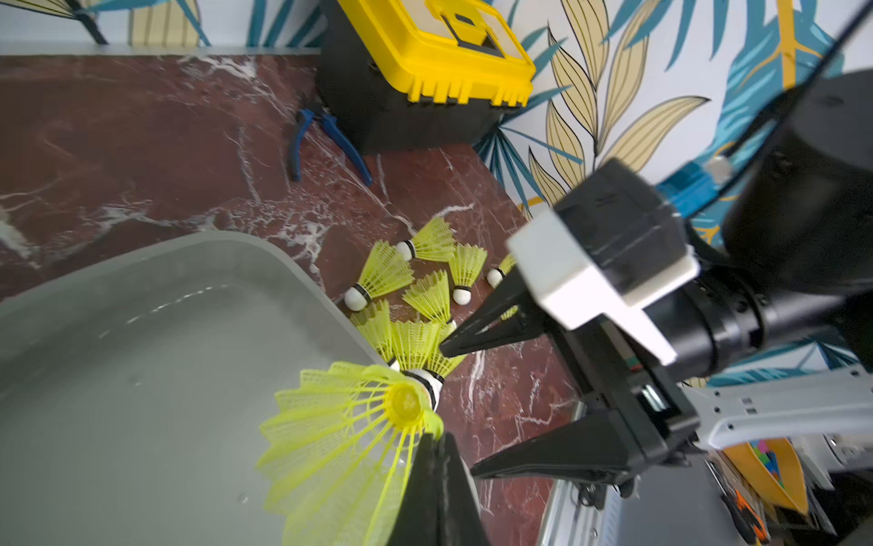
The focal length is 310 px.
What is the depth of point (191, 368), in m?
0.252
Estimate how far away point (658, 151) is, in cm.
55.5
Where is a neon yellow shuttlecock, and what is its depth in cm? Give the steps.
Pixel: (432, 245)
Endpoints: (415, 257), (451, 231)
Size in the image = √((451 − 415)² + (257 − 231)²) = 44 px
Real size ≈ 6.2 cm
Depth = focal length × real size ÷ size in the image = 310 × 6.2 ÷ 44 = 43.7 cm
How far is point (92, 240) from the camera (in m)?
0.254
